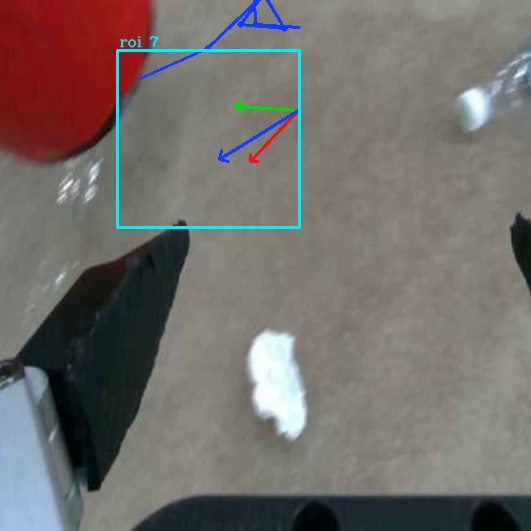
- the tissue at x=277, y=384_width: 0.04 metres
